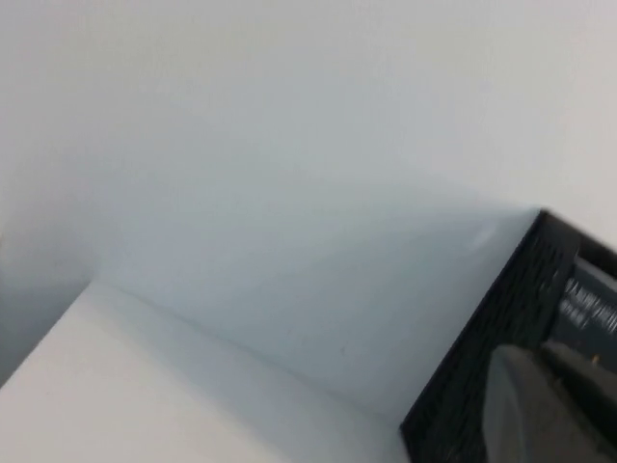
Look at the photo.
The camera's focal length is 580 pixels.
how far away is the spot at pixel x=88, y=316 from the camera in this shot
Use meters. 0.551 meters.
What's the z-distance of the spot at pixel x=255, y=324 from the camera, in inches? 24.3 inches.
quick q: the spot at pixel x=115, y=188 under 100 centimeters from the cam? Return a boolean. True
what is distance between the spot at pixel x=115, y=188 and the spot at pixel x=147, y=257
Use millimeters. 75 millimeters.
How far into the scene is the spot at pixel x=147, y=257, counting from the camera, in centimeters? 58.1 centimeters.
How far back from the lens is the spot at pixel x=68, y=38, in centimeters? 50.0 centimeters.
